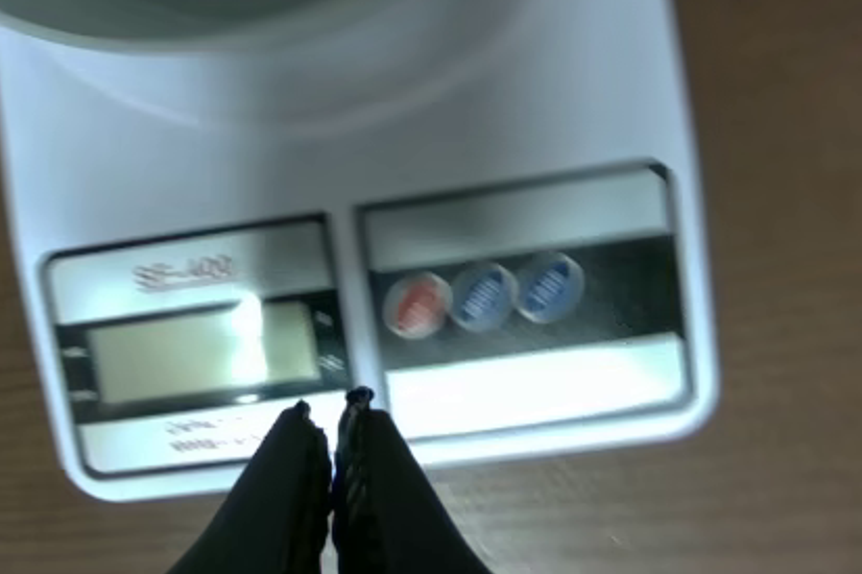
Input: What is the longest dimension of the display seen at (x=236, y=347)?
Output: The overall length of the display seen at (x=236, y=347) works out to 50 millimetres.
